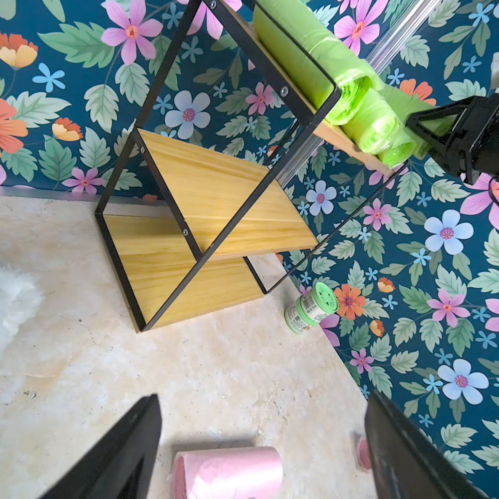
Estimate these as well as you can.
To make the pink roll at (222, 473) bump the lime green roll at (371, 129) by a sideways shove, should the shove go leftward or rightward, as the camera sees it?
rightward
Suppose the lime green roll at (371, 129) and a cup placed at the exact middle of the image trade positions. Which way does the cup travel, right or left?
right
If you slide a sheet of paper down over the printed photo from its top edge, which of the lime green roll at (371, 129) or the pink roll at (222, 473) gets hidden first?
the lime green roll
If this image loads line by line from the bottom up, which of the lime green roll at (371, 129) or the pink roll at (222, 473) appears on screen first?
the pink roll
